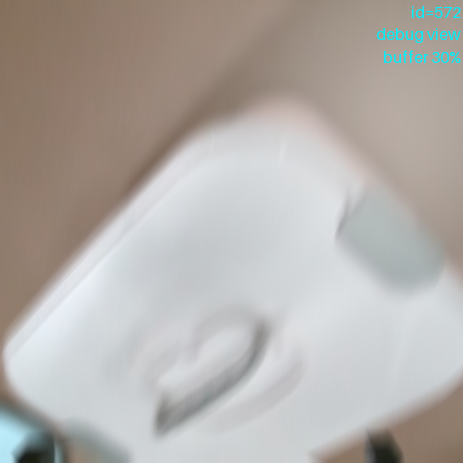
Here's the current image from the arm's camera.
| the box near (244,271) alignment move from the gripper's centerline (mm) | 12 right, 34 up |
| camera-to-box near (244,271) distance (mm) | 319 |
